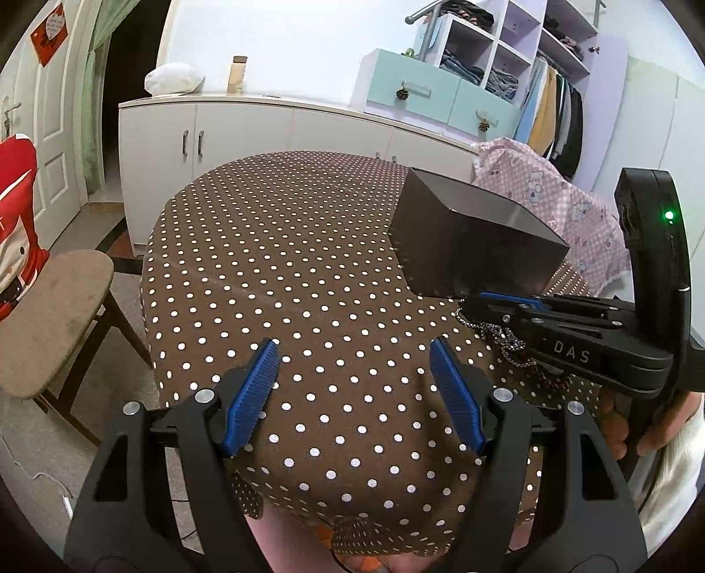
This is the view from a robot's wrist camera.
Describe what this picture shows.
A hand-held gripper with blue pads is held over a table with a brown and white polka-dot cloth and a dark box on it, in a room with white cabinets, a stool and open shelves of clothes.
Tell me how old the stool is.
Can't tell from the photo.
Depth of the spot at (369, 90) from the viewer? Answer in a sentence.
The depth of the spot at (369, 90) is 34.8 in.
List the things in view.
A gripper, a polka-dot tablecloth, a dark box, a chain, a pink checked cloth, a stool, white cabinets, a white bag, clothes on shelves, a door and a person's hand.
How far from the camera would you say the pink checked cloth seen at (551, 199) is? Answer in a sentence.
Looking through the camera, the pink checked cloth seen at (551, 199) is about 28.3 in away.
